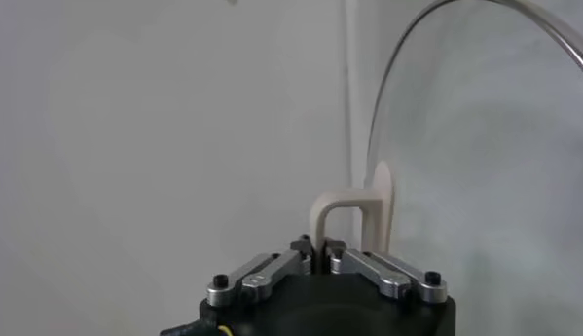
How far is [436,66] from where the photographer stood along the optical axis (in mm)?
284

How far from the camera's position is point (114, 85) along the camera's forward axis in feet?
1.995

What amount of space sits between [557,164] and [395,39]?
257 millimetres

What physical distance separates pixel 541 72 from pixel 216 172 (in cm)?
55.5

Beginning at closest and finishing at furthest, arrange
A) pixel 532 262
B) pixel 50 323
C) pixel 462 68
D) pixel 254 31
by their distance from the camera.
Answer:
pixel 532 262 → pixel 462 68 → pixel 254 31 → pixel 50 323

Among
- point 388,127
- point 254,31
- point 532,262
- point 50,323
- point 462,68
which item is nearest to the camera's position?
point 532,262

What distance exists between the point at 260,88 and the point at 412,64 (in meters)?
0.349

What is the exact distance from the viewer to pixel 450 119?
265 millimetres

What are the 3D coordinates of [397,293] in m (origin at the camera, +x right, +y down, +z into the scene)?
(0.050, 0.059, 0.148)

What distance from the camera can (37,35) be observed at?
1.935 feet

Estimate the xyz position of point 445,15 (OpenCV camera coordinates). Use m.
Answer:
(0.130, -0.129, 0.265)

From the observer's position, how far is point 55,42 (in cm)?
59.2

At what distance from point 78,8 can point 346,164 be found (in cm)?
57.7

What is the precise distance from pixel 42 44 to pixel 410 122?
65.9cm

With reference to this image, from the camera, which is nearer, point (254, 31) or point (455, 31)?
point (455, 31)

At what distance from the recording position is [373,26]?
449 millimetres

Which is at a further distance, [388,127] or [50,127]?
[50,127]

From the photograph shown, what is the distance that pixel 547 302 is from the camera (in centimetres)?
18.0

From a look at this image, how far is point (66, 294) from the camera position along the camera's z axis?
66.1cm

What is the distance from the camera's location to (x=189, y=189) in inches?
25.39

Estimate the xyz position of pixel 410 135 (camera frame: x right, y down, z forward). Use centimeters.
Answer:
(13.1, -3.5, 34.8)

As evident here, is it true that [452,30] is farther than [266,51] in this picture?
No

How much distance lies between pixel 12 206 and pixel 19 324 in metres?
0.247
